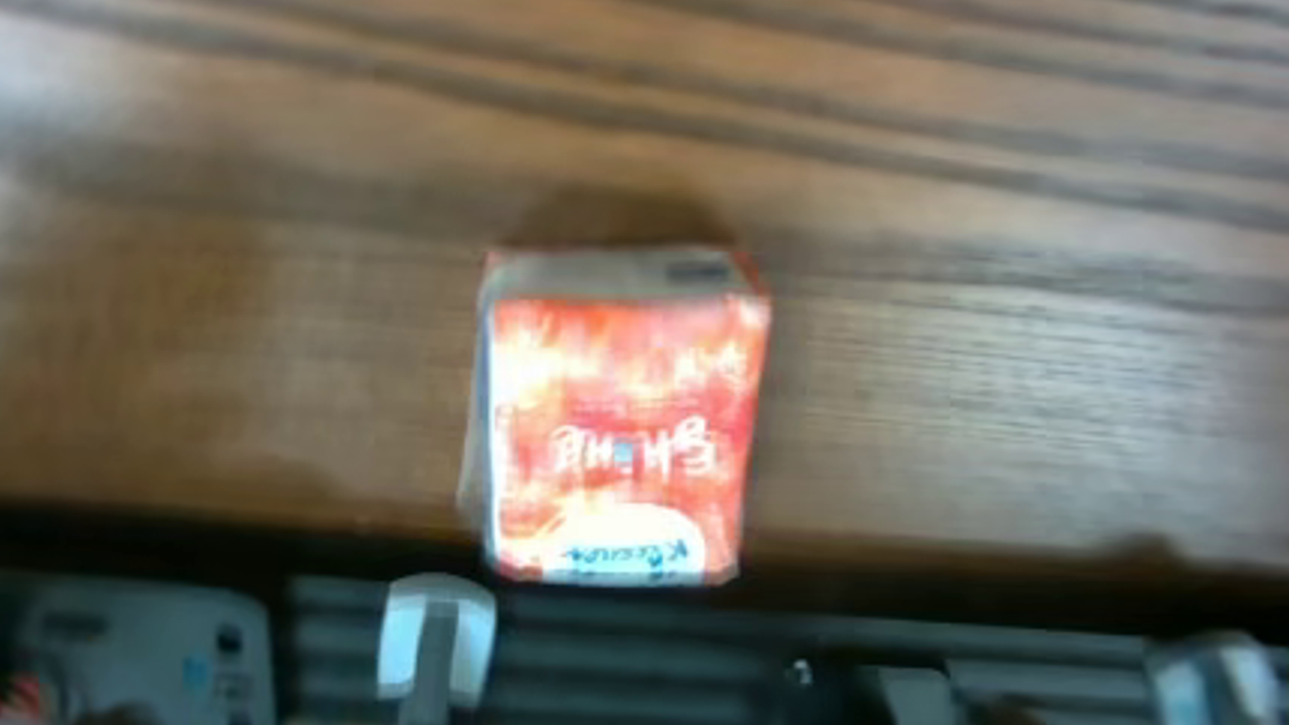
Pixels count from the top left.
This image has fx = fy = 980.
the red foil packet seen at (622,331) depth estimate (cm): 18
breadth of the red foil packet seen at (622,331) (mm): 54
